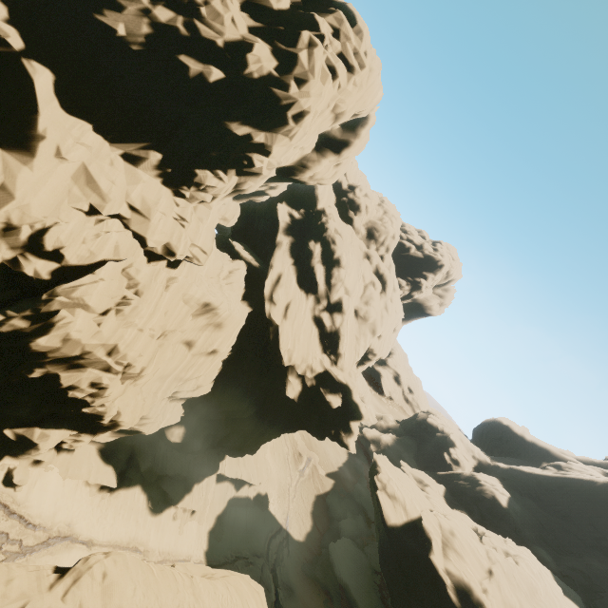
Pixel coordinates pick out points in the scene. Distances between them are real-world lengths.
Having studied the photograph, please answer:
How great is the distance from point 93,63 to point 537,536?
7849cm

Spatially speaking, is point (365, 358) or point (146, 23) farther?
point (365, 358)

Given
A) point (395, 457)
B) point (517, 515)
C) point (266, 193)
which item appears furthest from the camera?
point (395, 457)

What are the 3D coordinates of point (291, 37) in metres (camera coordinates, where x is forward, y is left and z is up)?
(17.48, 0.74, 15.33)

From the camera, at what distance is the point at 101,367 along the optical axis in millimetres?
17766

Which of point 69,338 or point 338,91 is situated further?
point 338,91

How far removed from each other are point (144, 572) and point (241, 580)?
25.8 ft

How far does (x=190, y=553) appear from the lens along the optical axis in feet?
103

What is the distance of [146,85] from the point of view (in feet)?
52.9

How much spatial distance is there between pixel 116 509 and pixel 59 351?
19.8 m

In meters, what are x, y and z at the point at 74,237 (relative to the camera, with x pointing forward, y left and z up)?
(14.58, 11.00, 3.17)

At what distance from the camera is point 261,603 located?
19781 mm

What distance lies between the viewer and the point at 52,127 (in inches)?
563

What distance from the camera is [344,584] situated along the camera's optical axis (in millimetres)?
38062

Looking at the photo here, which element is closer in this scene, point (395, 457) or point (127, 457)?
point (127, 457)

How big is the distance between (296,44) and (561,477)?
7890 centimetres

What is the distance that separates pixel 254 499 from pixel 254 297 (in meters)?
29.7

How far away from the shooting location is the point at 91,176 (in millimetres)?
15570

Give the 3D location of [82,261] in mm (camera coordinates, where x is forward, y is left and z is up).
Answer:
(15227, 11111, 2117)

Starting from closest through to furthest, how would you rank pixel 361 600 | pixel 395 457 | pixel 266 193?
pixel 266 193 < pixel 361 600 < pixel 395 457

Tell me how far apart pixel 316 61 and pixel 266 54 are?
3.14 meters

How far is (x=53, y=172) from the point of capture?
1459 centimetres

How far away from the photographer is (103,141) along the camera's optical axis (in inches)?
640
